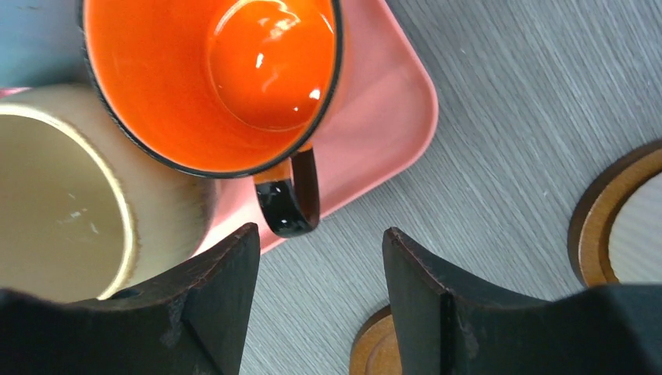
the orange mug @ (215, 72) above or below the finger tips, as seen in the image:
above
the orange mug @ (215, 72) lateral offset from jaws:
5.8 centimetres to the left
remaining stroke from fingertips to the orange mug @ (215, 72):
8.7 centimetres
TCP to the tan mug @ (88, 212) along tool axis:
1.8 centimetres
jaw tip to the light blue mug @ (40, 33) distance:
12.9 centimetres
